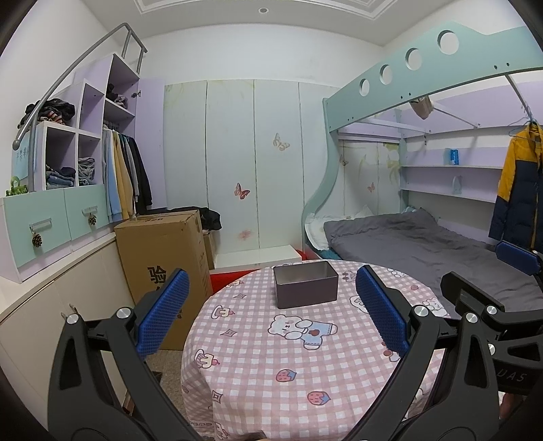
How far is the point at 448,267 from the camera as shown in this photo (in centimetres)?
76.6

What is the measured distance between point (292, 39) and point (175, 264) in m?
2.122

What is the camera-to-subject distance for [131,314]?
0.205 feet

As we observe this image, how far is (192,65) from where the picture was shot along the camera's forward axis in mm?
1416

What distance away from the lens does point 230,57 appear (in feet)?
4.830

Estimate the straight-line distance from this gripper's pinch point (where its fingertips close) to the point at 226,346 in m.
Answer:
0.294

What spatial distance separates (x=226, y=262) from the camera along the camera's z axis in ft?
4.833

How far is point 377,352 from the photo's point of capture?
0.259 m

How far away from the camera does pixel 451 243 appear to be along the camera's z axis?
99.8 centimetres

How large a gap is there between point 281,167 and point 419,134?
4.622 ft

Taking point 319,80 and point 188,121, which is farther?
point 319,80

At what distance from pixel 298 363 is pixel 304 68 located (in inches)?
81.36

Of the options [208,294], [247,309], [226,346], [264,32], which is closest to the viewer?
[226,346]

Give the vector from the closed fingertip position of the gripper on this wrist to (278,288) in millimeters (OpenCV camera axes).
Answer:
(11, 135, 296)

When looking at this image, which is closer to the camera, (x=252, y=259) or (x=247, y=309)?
(x=247, y=309)

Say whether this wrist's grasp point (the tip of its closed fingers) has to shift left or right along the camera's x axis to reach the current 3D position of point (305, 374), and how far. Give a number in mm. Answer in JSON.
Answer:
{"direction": "right", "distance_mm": 51}

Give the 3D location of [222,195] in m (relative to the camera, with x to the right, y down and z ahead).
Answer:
(-0.402, -0.108, 1.627)

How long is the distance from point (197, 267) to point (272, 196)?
3.001 feet

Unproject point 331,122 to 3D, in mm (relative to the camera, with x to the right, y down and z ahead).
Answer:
(484, -720, 1593)

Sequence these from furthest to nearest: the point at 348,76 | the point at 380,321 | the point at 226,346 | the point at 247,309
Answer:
the point at 348,76, the point at 247,309, the point at 226,346, the point at 380,321

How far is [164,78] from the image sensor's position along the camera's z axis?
1.382 metres

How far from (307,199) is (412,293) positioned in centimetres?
139.1

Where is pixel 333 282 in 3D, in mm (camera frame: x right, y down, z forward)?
(134, 164, 435)

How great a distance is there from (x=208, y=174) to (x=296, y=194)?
73.3cm

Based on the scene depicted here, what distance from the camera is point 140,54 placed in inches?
46.91

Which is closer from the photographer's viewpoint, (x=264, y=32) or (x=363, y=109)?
(x=363, y=109)

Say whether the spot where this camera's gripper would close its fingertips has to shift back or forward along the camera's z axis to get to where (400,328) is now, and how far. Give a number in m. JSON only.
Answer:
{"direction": "back", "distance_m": 0.071}
